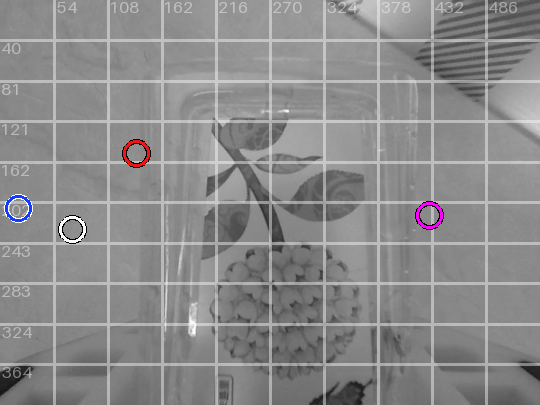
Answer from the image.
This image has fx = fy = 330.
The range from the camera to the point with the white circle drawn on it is 298 millimeters.
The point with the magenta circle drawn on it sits 321 millimeters from the camera.
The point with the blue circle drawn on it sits 301 millimeters from the camera.
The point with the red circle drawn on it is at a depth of 325 millimeters.
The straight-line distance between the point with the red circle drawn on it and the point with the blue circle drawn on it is 116 millimeters.
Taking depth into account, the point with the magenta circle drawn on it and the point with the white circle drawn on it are 335 millimeters apart.
